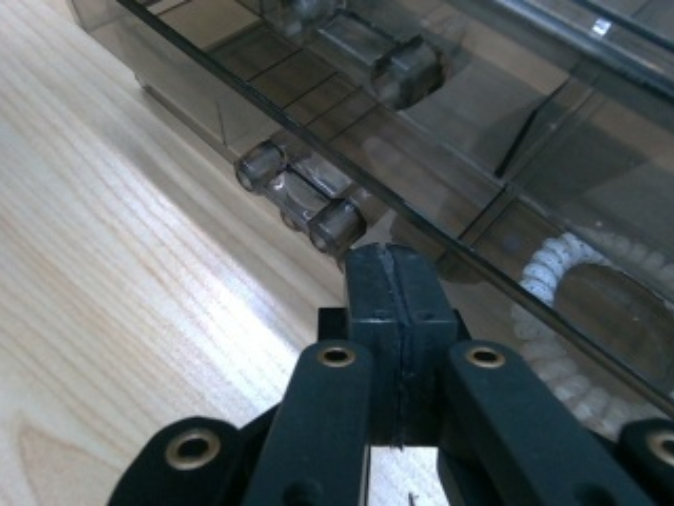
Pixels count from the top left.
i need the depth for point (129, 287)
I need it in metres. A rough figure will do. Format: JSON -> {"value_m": 0.15}
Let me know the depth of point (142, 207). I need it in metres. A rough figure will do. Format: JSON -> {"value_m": 0.17}
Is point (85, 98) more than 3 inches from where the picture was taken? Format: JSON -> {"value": true}
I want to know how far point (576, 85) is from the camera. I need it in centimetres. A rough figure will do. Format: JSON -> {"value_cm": 7}
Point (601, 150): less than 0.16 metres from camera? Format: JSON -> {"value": true}
